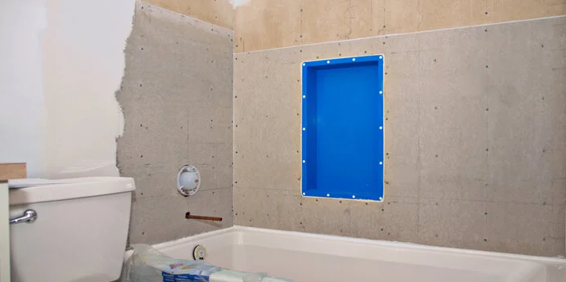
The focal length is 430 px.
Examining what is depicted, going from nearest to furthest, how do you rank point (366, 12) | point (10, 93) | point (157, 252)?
1. point (10, 93)
2. point (157, 252)
3. point (366, 12)

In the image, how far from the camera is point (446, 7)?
1.86 meters

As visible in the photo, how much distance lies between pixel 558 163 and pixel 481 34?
599 millimetres

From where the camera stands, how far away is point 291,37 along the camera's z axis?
2214 mm

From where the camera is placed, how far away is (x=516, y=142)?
1.74 metres

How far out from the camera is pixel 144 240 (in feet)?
6.03

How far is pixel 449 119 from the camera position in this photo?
185 centimetres

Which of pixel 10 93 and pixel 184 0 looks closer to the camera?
pixel 10 93

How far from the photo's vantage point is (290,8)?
2.21 meters

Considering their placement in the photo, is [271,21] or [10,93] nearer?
[10,93]

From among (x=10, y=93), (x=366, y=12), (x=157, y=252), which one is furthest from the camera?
(x=366, y=12)

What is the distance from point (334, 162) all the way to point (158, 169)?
85cm

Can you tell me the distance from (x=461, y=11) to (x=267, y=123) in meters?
1.04

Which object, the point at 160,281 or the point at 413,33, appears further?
the point at 413,33

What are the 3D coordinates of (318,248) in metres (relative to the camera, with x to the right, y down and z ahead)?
(0.17, 0.51, 2.04)

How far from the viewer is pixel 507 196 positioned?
1754mm

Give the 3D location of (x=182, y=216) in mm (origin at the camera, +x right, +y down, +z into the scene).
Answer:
(-468, 351, 2013)

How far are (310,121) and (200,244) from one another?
2.64 feet

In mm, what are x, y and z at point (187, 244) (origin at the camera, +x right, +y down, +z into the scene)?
(-434, 468, 1957)

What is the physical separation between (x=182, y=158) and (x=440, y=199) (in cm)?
118

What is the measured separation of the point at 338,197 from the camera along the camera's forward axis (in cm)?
210

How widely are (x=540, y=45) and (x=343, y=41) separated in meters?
0.83

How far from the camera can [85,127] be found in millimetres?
1637
